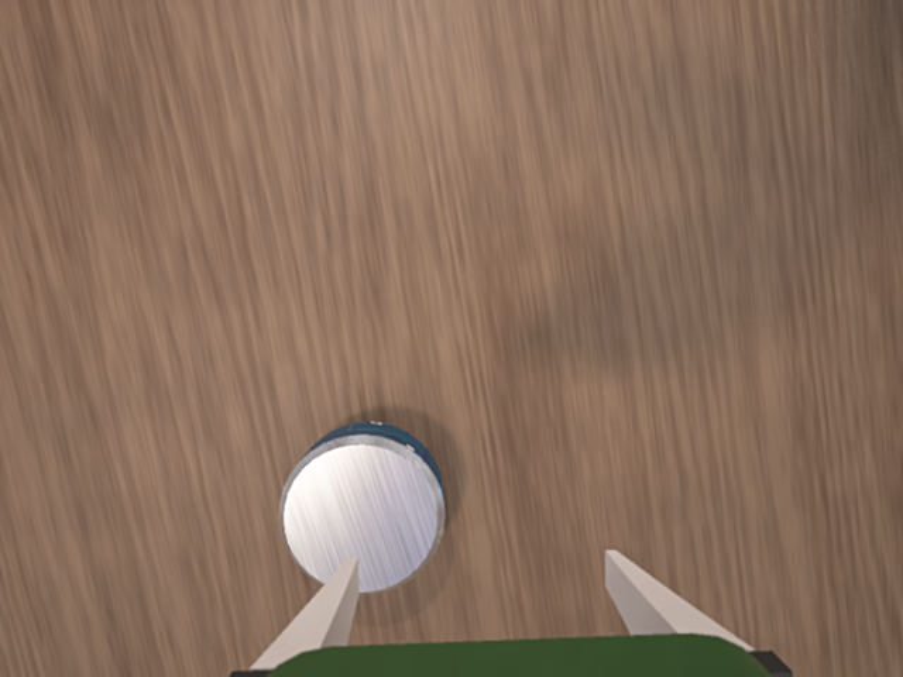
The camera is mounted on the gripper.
> What forward advance puts the fingertips level with the can?
4.3 in
> Move the end effector until it points at the spot at <99, 303> — how far in each direction, sideways and vertical?
7.8 in left / 2.9 in up
> Do you know how far the fingertips are from the spot at <198, 436>?
8.1 in
